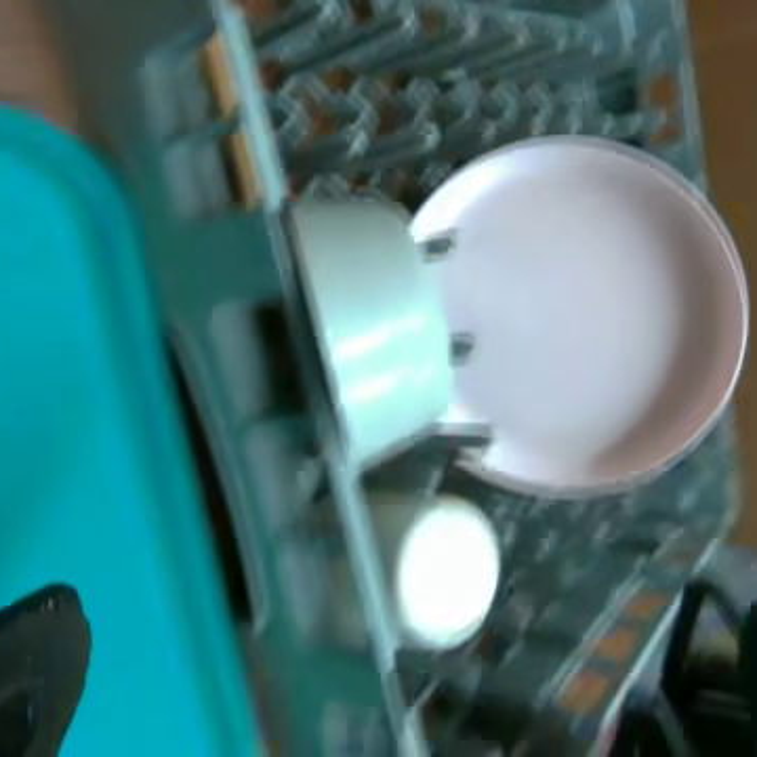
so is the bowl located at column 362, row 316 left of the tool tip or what Yes
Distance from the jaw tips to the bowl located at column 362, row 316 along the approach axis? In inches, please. About 6.6 in
